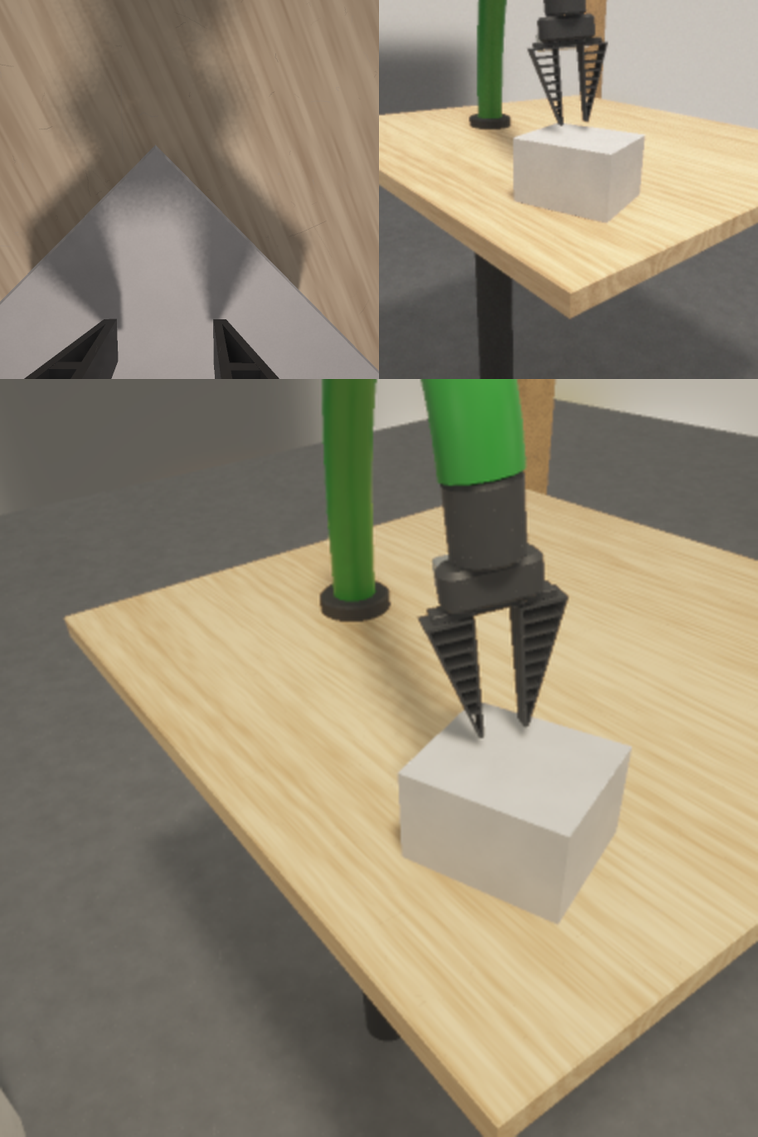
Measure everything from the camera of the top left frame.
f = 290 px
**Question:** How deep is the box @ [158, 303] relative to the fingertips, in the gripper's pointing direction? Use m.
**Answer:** 0.011 meters

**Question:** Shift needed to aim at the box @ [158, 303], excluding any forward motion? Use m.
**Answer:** left by 0.004 meters and up by 0.007 meters

